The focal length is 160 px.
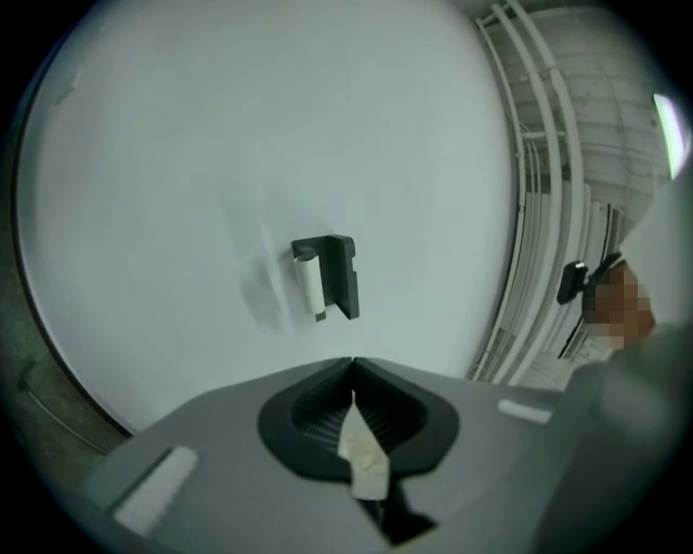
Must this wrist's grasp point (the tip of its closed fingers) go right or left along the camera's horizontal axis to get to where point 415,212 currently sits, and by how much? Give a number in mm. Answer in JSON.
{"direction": "right", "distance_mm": 162}

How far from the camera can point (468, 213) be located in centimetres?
46.1

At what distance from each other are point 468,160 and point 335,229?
1.733 feet

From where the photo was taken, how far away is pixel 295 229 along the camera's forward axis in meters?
0.30

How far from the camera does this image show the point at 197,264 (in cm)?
25.4

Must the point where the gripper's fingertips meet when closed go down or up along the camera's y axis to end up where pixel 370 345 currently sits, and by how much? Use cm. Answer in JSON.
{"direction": "down", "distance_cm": 14.6}

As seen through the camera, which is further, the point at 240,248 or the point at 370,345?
the point at 370,345

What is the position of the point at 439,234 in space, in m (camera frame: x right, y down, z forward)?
(0.263, -0.125, 0.427)

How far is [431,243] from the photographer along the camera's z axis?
1.393ft

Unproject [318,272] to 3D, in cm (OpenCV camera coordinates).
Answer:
(-4.9, -0.9, 27.4)

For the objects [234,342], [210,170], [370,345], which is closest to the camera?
[210,170]

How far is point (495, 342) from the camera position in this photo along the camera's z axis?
1103 mm

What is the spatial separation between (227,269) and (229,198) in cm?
13.7

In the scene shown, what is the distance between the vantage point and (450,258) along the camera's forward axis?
0.48m

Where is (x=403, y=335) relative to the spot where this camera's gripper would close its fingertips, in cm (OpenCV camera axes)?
(17.0, 13.5, 38.3)

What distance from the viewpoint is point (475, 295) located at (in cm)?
62.3

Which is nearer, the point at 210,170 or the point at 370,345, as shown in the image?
the point at 210,170

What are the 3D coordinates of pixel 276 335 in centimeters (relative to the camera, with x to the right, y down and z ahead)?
(-16.5, 13.7, 35.1)

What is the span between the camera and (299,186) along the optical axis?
28.3cm

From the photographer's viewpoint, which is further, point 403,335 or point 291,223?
point 403,335

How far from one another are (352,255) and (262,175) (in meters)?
0.23

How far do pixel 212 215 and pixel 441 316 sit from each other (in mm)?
718

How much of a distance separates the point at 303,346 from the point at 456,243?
55.0 cm

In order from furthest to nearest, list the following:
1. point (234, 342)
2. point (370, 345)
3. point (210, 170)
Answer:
point (370, 345)
point (234, 342)
point (210, 170)

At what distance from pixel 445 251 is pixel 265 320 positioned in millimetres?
528

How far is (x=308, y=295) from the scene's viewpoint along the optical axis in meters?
0.28

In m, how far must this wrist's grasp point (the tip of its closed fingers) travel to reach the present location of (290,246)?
0.26
